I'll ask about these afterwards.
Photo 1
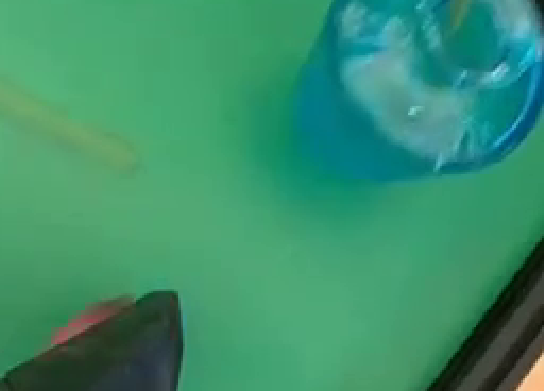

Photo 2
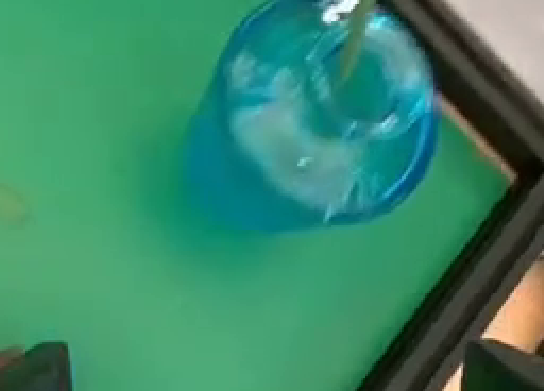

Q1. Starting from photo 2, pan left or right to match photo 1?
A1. Left

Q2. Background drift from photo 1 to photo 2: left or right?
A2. Left

